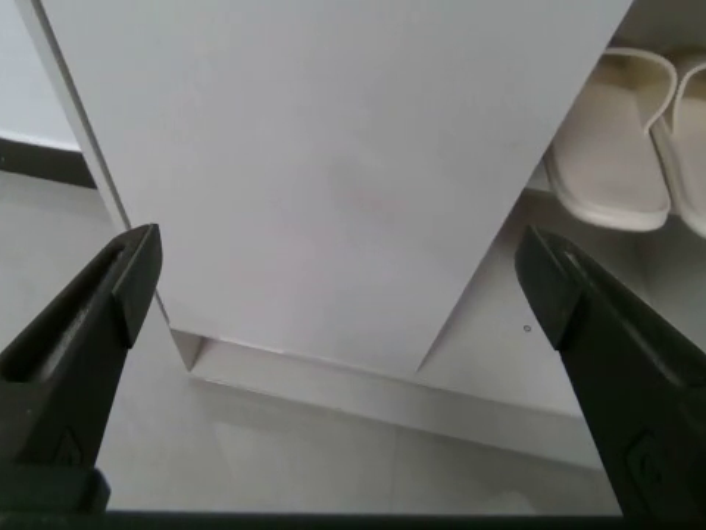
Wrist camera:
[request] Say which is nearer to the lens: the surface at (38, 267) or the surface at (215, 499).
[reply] the surface at (215, 499)
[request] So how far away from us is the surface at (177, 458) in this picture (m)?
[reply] 0.523 metres
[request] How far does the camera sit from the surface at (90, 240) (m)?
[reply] 0.688 metres
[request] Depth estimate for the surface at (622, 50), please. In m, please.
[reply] 0.359 metres
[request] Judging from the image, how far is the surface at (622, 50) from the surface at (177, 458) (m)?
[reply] 0.562 metres
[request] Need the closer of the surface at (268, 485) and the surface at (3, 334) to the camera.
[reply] the surface at (268, 485)
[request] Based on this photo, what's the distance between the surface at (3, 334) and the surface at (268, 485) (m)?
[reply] 0.408 metres
